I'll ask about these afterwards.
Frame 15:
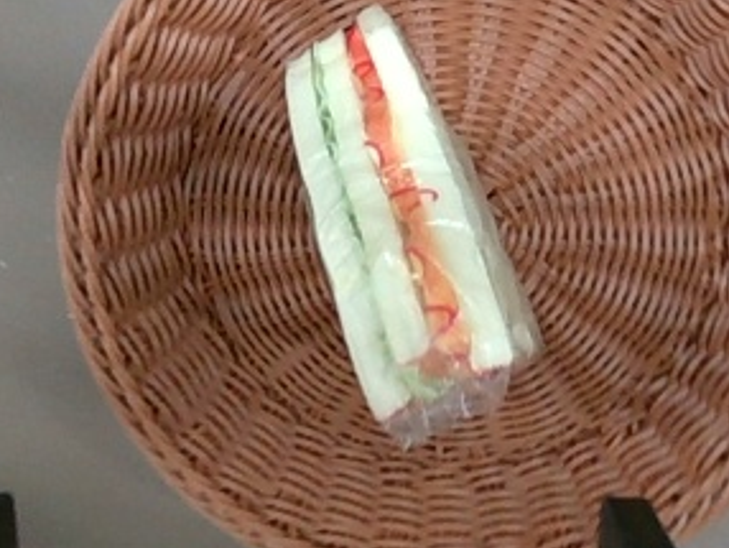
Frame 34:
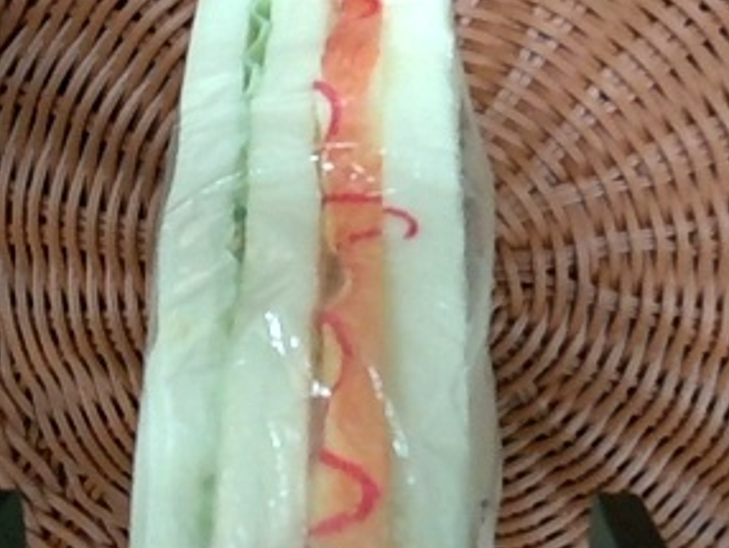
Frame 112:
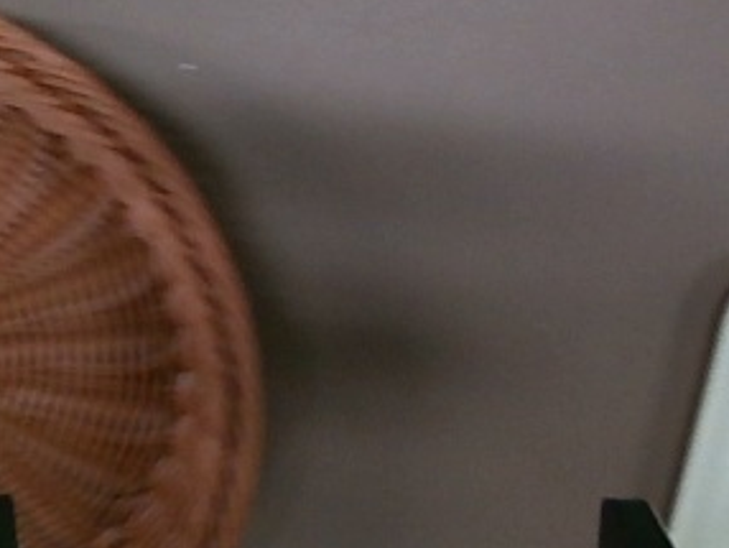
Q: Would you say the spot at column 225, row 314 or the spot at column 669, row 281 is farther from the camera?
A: The spot at column 669, row 281
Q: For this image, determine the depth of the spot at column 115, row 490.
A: About 409 mm
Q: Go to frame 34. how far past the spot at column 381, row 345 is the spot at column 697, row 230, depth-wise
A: About 90 mm
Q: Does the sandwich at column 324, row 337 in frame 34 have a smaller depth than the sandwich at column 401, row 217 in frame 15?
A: Yep
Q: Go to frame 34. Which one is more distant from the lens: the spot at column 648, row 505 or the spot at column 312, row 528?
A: The spot at column 648, row 505
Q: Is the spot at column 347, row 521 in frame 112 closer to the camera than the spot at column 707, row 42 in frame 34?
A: Nope
